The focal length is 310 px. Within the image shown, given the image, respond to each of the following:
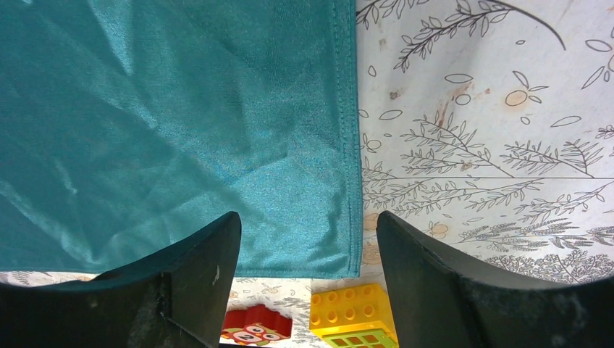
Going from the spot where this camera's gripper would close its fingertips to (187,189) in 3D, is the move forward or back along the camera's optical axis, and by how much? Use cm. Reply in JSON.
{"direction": "forward", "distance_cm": 4.5}

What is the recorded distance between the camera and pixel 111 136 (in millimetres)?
167

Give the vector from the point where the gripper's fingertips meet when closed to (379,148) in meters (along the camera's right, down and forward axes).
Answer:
(0.037, -0.033, 0.012)

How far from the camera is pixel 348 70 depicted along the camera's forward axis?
13.3cm

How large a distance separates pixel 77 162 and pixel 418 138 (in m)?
0.195

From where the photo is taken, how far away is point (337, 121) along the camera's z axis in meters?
0.151

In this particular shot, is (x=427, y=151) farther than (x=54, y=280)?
No

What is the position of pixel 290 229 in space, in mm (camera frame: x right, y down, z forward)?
(-13, 36, 217)

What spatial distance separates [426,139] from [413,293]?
0.277 ft

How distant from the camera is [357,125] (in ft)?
0.499

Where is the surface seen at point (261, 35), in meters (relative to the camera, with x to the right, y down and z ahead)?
(-0.019, -0.057, 0.125)

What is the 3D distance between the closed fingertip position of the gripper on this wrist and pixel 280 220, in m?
0.065

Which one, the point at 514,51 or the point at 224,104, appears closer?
the point at 514,51

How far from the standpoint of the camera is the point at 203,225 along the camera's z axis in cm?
22.0

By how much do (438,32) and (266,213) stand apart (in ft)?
0.462

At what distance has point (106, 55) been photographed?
0.442 feet

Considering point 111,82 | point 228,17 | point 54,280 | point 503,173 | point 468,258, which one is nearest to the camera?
point 468,258

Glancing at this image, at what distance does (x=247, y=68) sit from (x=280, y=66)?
1.4 cm

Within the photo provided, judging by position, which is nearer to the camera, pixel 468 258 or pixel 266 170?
pixel 468 258

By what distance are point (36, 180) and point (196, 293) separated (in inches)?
7.10

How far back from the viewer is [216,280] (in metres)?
0.111

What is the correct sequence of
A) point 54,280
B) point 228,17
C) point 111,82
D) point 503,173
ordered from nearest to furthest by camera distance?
1. point 228,17
2. point 111,82
3. point 503,173
4. point 54,280

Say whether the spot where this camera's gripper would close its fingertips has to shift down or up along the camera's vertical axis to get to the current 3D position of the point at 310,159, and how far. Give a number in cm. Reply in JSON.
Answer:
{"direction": "up", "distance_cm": 2.8}

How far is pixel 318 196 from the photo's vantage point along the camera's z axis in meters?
0.191

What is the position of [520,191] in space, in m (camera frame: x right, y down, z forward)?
(0.119, 0.008, 0.176)

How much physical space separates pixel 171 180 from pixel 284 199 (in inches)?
2.73

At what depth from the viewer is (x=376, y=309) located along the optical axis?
247 mm
